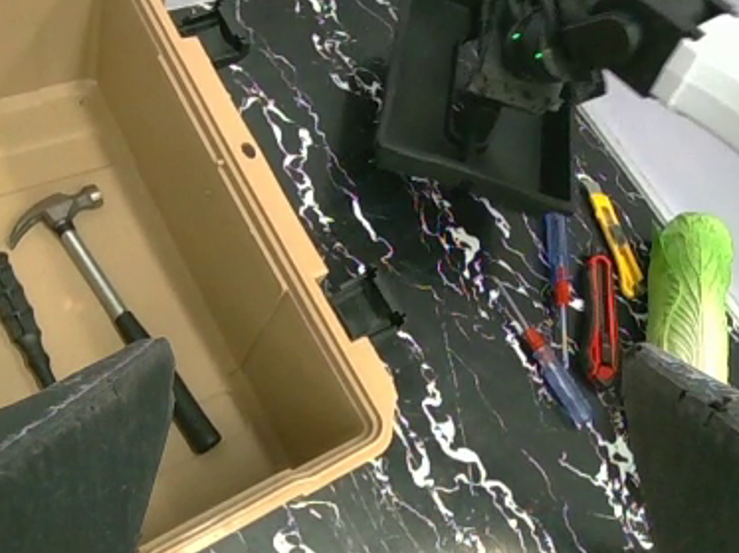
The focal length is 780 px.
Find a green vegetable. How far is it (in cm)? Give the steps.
Pixel: (688, 292)
Edge pixels: (649, 295), (730, 297)
Span in pixels = √((730 − 649)² + (297 − 295)²) = 81 px
Real span ≈ 8.0 cm
Distance = focal length × real span / span in pixels = 780 × 8.0 / 81 = 77.0 cm
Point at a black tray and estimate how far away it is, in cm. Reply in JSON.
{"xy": [440, 110], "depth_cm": 79.3}
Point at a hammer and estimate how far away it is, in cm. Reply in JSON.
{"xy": [84, 258], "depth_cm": 62.3}
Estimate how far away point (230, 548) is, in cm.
58.0
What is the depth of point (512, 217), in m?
0.833
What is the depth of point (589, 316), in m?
0.798
